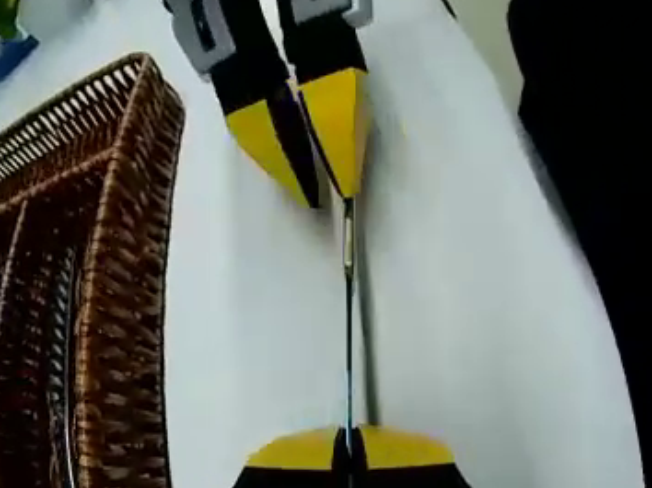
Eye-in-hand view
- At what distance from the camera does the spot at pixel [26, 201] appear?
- 7.2 in
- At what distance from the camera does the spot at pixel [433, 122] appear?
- 7.8 in
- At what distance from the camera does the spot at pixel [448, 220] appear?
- 6.7 in
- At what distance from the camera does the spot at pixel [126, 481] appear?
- 4.6 in
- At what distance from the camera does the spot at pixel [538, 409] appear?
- 4.9 in
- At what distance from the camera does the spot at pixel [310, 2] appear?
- 4.6 in
